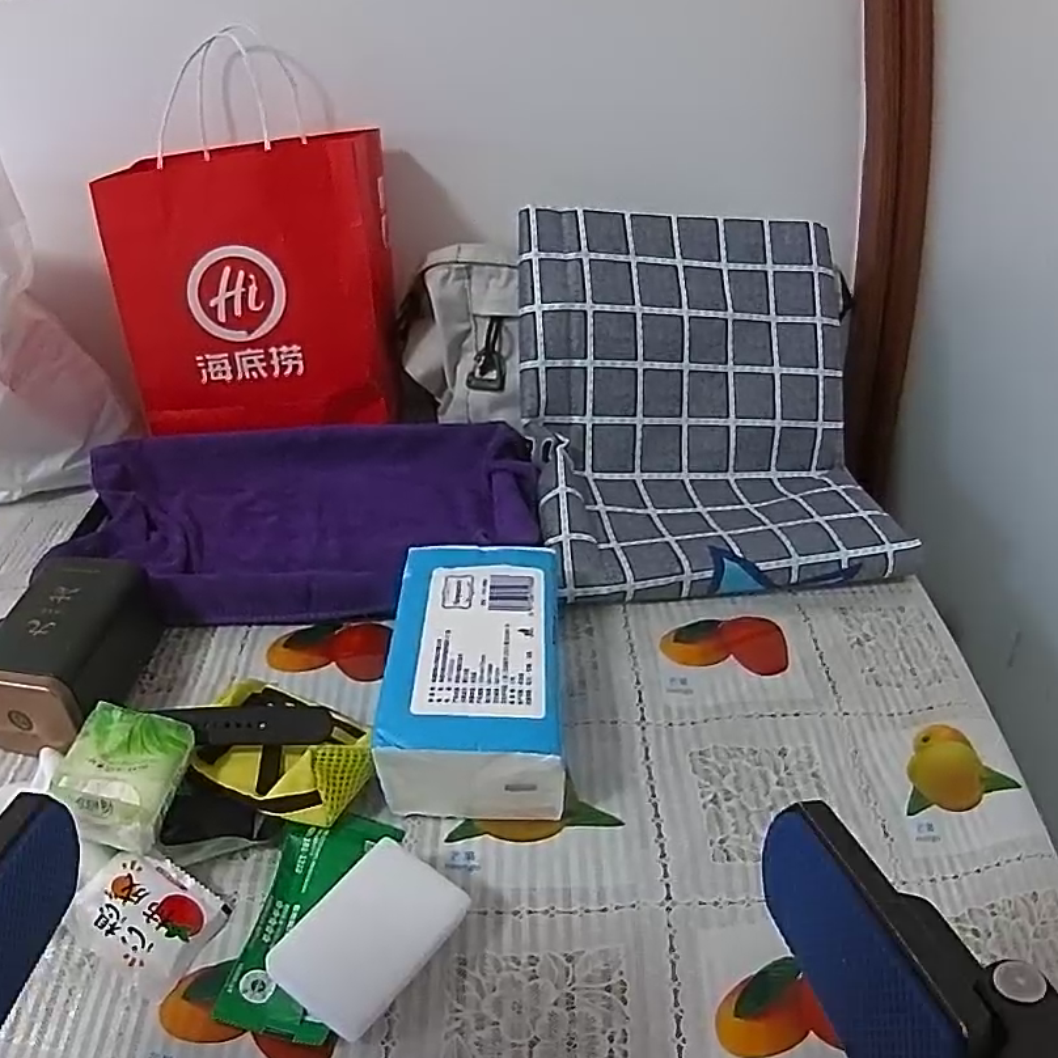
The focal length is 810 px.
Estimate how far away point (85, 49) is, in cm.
59.6
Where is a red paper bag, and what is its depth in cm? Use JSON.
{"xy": [248, 262], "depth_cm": 61.1}
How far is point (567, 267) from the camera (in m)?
0.570
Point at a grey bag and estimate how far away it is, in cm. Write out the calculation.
Location: (466, 297)
Opposite edges: (459, 244), (462, 422)
Apparent span = sqrt((462 - 459)^2 + (422 - 244)^2) = 178 px
Actual span ≈ 15.1 cm
Distance = focal length * actual span / apparent span = 810 * 15.1 / 178 = 68.7 cm
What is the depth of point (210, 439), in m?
0.674
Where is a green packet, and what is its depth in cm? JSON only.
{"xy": [313, 866], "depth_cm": 36.3}
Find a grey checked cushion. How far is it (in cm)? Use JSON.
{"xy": [677, 345], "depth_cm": 58.0}
